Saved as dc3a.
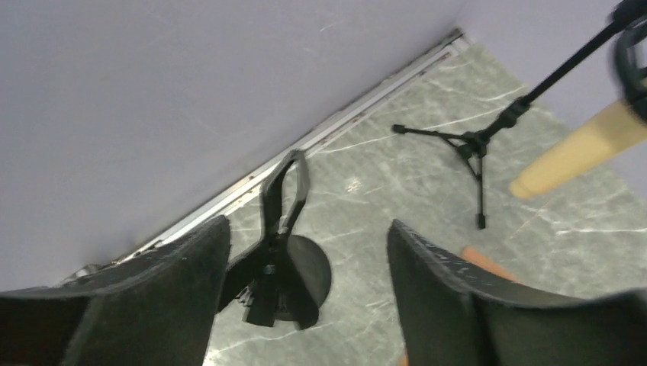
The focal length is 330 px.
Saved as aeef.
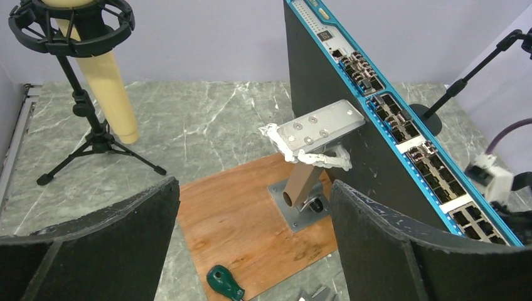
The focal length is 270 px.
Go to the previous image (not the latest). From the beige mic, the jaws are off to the left as seen in the photo.
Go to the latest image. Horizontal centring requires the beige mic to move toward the right.
